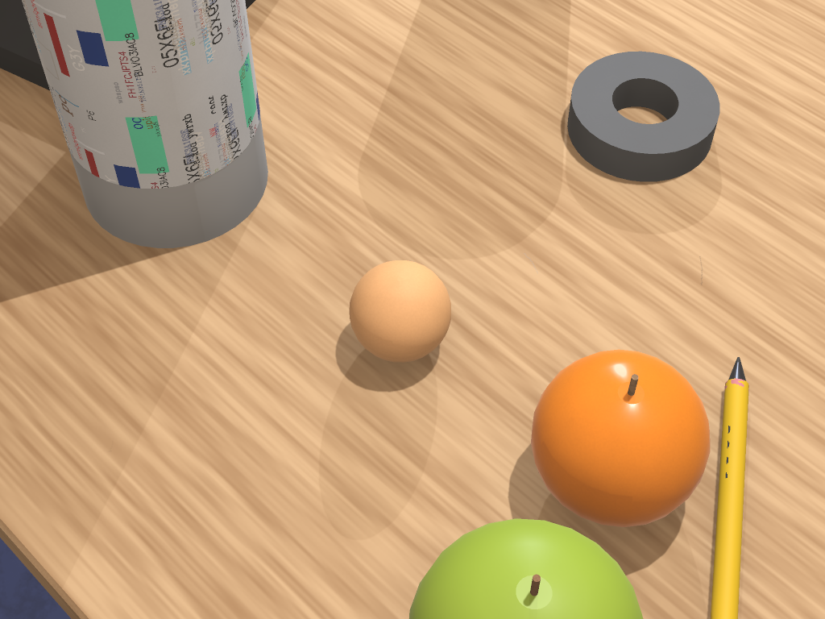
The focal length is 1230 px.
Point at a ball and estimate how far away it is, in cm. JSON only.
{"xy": [400, 311], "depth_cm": 49.5}
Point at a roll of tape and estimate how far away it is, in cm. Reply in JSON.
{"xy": [635, 140], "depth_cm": 58.0}
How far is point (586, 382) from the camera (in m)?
0.450
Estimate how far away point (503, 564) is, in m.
0.392
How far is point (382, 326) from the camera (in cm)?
49.7
